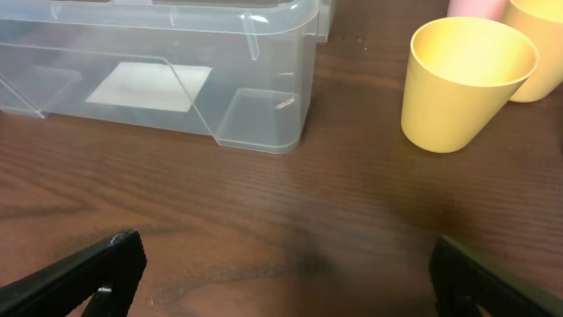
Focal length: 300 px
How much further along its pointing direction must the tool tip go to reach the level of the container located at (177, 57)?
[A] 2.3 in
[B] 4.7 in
[B]
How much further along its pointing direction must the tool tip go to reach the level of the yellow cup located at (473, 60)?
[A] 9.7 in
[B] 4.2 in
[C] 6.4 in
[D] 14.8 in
[C]
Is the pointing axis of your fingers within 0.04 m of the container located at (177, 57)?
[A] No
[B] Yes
[A]
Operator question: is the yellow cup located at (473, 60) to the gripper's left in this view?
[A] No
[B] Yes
[A]
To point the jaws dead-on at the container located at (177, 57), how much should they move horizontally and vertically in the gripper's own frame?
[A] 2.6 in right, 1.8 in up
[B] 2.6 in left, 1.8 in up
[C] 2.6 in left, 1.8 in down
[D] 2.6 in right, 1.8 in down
[B]
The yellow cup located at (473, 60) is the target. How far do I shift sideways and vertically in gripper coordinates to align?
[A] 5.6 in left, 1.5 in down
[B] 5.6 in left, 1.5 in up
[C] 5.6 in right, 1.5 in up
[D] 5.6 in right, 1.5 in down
[C]
